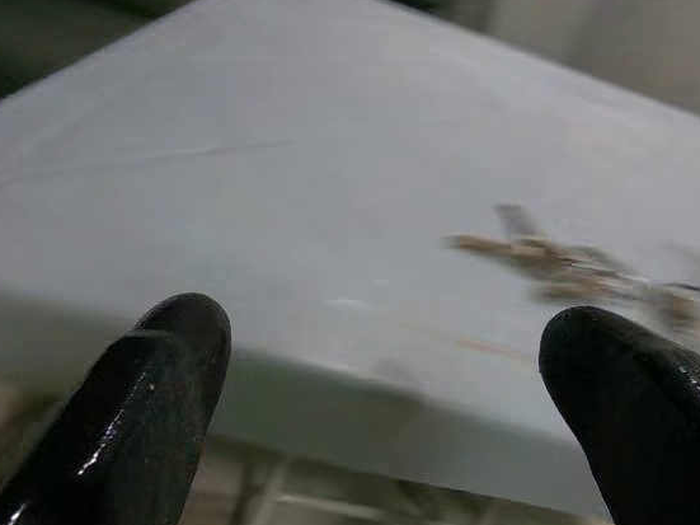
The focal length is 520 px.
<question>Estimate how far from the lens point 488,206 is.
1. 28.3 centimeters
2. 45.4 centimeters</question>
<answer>1.</answer>
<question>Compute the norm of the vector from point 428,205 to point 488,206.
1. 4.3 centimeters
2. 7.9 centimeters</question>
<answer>1.</answer>
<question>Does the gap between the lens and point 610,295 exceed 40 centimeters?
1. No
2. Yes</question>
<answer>1.</answer>
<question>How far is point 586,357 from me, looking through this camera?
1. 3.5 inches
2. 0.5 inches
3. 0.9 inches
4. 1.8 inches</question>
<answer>1.</answer>
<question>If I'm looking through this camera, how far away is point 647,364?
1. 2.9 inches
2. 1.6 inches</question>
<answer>1.</answer>
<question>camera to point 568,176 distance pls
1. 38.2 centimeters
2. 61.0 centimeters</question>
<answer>1.</answer>
